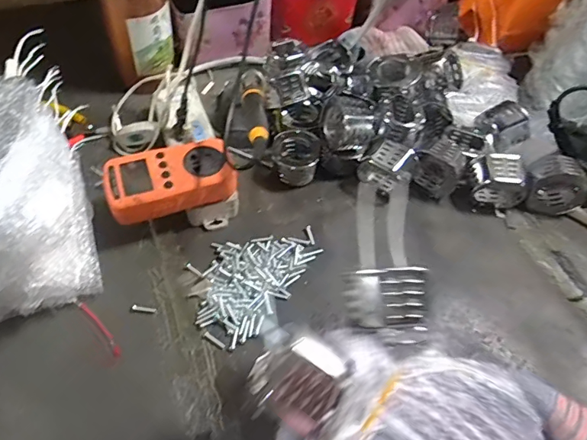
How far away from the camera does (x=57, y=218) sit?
0.311 metres

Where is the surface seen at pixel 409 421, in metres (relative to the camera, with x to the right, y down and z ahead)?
(0.066, 0.120, 0.289)

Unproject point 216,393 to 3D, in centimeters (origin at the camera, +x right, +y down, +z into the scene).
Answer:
(-6.9, 15.0, 39.4)

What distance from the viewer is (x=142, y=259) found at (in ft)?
1.518

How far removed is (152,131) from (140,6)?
5.95 inches

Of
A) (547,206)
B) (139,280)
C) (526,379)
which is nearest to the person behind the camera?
(526,379)

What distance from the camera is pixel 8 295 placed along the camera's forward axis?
37.5 centimetres

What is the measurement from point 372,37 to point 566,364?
1.528ft

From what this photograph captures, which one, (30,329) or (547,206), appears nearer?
(30,329)

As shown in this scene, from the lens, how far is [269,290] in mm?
449

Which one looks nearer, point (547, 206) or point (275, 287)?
point (275, 287)

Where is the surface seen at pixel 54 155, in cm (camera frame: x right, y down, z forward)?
(-19.6, -5.3, 35.3)

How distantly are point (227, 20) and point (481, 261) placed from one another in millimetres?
424

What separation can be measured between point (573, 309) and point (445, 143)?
0.677 feet

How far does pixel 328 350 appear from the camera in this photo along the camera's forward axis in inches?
10.97

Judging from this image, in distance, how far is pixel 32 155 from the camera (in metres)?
0.316

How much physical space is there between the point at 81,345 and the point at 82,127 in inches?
11.10

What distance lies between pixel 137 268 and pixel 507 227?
398mm

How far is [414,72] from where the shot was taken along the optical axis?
0.577 metres

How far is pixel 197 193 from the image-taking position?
444mm

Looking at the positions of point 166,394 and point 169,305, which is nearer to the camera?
point 166,394

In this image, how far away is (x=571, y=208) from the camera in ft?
1.829

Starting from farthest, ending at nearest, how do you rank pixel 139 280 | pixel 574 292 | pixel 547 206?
1. pixel 547 206
2. pixel 574 292
3. pixel 139 280
